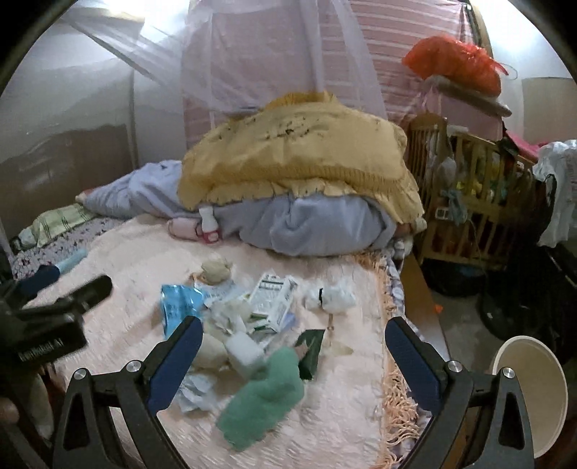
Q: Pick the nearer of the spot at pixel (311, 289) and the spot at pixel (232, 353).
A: The spot at pixel (232, 353).
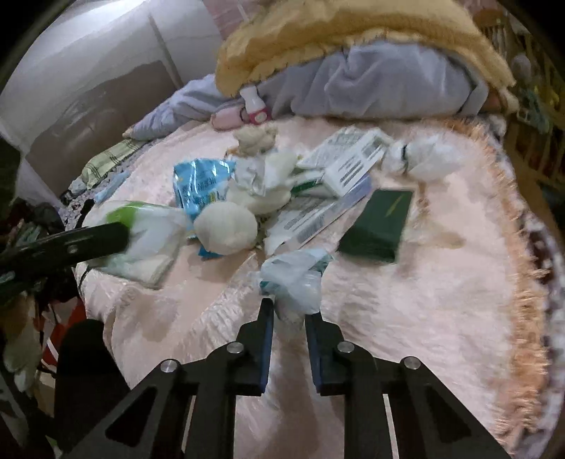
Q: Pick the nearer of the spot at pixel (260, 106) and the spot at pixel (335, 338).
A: The spot at pixel (335, 338).
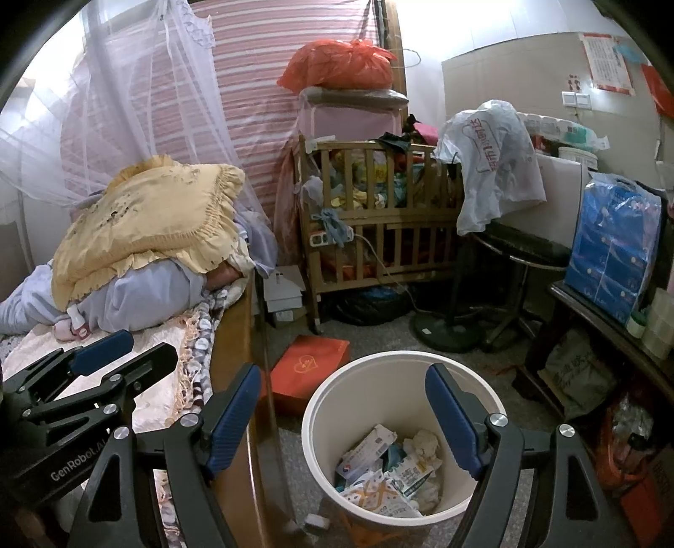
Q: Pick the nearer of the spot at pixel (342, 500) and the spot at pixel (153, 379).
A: The spot at pixel (153, 379).
